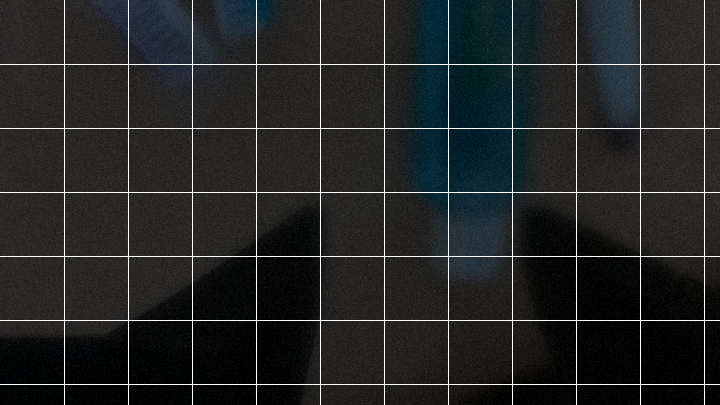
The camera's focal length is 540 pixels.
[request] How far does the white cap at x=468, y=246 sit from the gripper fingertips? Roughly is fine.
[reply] 2 inches.
